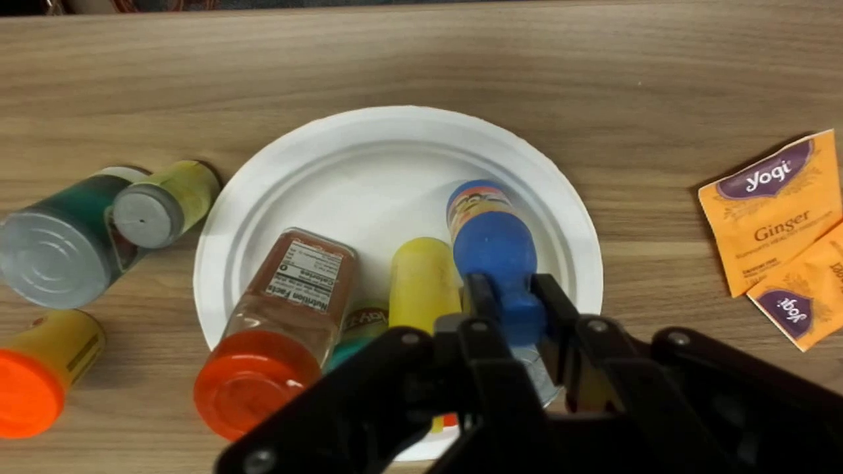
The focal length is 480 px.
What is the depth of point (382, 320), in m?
0.254
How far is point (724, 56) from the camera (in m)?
0.230
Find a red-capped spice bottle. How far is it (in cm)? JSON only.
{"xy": [307, 272], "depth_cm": 22.3}
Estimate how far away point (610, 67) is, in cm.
23.1
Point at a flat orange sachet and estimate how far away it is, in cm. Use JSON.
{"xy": [767, 226], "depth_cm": 25.8}
